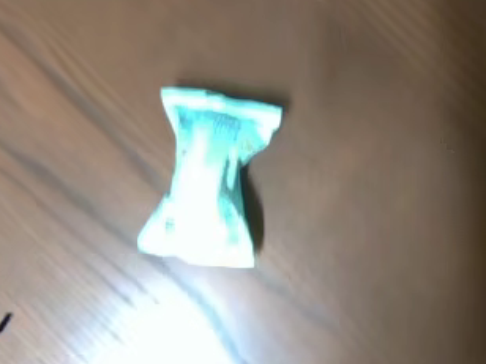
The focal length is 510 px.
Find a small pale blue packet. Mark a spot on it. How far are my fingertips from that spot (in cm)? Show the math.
Where the fingertips would meet: at (236, 315), depth: about 9.5 cm
Small pale blue packet: at (194, 230), depth: about 34.4 cm
Forward = object depth - fingertip depth = 34.4 - 9.5 = 24.9 cm
Right of the fingertips: about -3.0 cm
Down from the fingertips: about 3.1 cm
Distance = sqrt(forward^2 + right^2 + down^2) = sqrt(24.9^2 + (-3.0)^2 + 3.1^2) = 25.3 cm
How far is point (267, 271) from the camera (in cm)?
37.8
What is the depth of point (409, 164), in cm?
37.9
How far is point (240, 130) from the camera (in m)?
0.35
